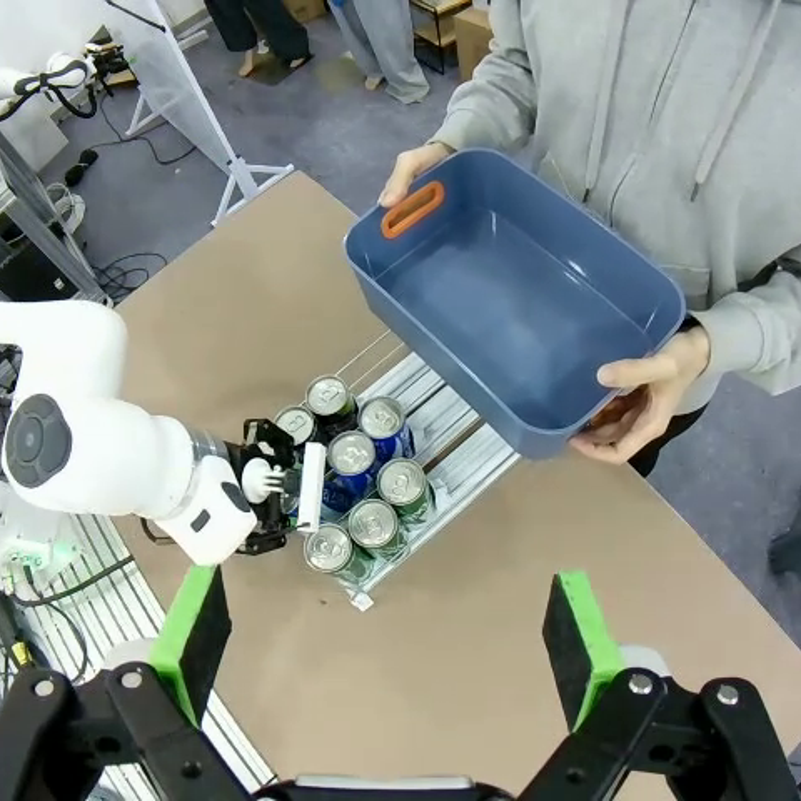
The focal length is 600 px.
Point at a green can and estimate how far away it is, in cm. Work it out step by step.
Position in the image: (404, 488)
Endpoints: (390, 505), (426, 475)
Apparent size = √((426 - 390)² + (505 - 475)²) = 47 px
Real size ≈ 4.9 cm
Distance from the camera = focal length × real size / apparent size = 600 × 4.9 / 47 = 62.6 cm
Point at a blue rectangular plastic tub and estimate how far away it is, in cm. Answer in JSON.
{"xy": [498, 279], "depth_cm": 62.1}
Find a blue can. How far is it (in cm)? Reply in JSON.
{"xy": [382, 421], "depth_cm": 65.8}
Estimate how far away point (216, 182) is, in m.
2.28
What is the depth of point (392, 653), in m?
0.69
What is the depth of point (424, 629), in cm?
69.9
